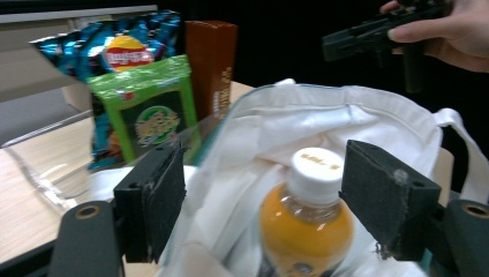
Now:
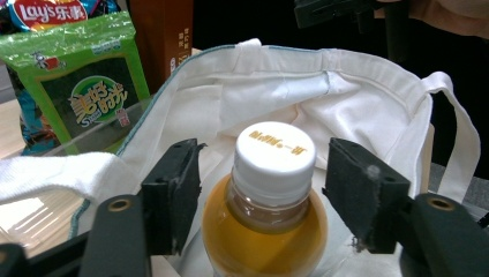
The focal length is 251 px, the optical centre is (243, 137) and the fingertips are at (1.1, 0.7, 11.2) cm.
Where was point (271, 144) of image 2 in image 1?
[315, 162]
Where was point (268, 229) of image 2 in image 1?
[311, 222]
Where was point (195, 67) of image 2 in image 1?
[244, 102]
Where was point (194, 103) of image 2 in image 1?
[238, 130]
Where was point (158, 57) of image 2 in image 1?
[205, 90]
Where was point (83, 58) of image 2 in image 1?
[151, 92]
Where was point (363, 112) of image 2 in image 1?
[382, 140]
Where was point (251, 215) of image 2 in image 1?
[300, 211]
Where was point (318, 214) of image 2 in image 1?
[347, 217]
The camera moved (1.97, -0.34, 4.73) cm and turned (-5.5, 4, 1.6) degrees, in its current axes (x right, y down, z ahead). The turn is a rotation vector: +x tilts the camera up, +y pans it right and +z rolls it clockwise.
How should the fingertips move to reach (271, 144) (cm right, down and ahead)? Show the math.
In image 1: (315, 162)
Lens distortion: small
With the camera's turn undone = (315, 162) rotated by (5.5, -4, -1.6) degrees = (296, 136)
Parallax in x = 296 - 271 = 25 px
Pixels from centre = 296 - 243 = 53 px
Depth = (focal length · move right - pixels from centre · move ahead) / parallax = (251 · 1.97 - 53 · 4.73) / 25 = (494.47 - 250.69) / 25 = 243.78 / 25 = 9.8 cm
Right of the camera = (x - centre x) · depth / focal length = (271 - 243) · 9.8 / 251 = 1.1 cm
Down from the camera = (y - centre y) · depth / focal length = (144 - 137) · 9.8 / 251 = 0.3 cm
Offset = (right, down, depth) - fingertips = (1.1, 0.3, 9.8) - (1.1, 0.7, 11.2) = (0.0, -0.4, -1.4) cm
Between the fingers? yes
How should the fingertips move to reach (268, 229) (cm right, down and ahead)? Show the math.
In image 1: (311, 222)
Lens distortion: small
With the camera's turn undone = (311, 222) rotated by (5.5, -4, -1.6) degrees = (293, 193)
Parallax in y = 193 - 229 = -36 px
Pixels from centre = 193 - 137 = 56 px
Depth = (focal length · move down - pixels from centre · move ahead) / parallax = (251 · (-0.34) - 56 · 4.73) / (-36) = (-85.34 - 264.88) / (-36) = -350.22 / (-36) = 9.7 cm
Right of the camera = (x - centre x) · depth / focal length = (268 - 243) · 9.7 / 251 = 1.0 cm
Down from the camera = (y - centre y) · depth / focal length = (229 - 137) · 9.7 / 251 = 3.6 cm
Offset = (right, down, depth) - fingertips = (1.0, 3.6, 9.7) - (1.1, 0.7, 11.2) = (-0.1, 2.9, -1.5) cm
Between the fingers? no
